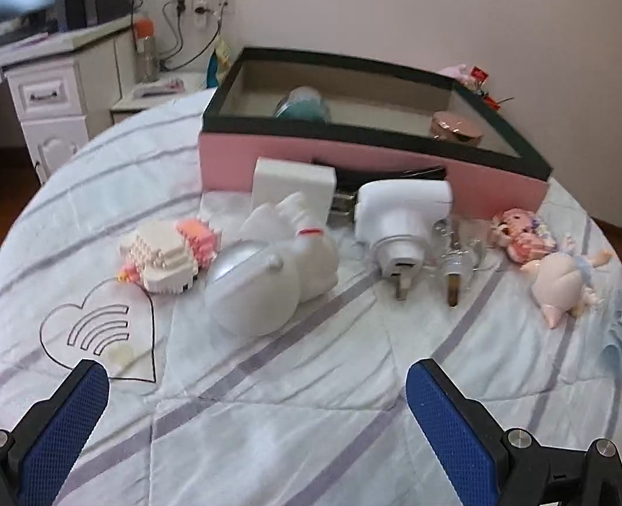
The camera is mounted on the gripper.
The distance between the lens and the point at column 229, row 61 is 46.3 inches.
In terms of distance to the camera, between the point at column 256, row 5 and the point at column 438, row 375 the larger belongs to the point at column 256, row 5.
Out of the point at column 8, row 228 and the point at column 526, row 200, closest to the camera is the point at column 526, row 200.
